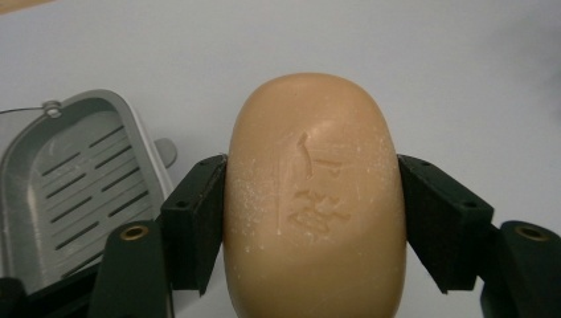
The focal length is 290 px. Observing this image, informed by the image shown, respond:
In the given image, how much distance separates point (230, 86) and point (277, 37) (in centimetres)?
7.7

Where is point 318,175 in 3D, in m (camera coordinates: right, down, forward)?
(0.010, 0.004, 0.077)

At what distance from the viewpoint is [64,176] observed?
16.5cm

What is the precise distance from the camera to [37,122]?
0.170 metres

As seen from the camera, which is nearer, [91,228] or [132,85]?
[91,228]

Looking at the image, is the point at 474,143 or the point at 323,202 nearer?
the point at 323,202

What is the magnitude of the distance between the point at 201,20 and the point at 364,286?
0.966ft

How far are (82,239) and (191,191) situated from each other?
11.3 cm

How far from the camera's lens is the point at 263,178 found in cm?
7.9

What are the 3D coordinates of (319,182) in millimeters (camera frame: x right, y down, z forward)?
(10, 6, 76)

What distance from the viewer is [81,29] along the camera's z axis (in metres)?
0.275

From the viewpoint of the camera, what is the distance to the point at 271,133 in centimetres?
8.3

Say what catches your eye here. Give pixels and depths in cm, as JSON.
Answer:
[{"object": "grey slotted soap dish", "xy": [60, 179], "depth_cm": 16.5}]

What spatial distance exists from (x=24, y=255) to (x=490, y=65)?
1.231 ft

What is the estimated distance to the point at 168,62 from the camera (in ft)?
0.841

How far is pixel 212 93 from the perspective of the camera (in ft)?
0.788

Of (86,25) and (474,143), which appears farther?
(86,25)

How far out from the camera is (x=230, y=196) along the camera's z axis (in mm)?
83
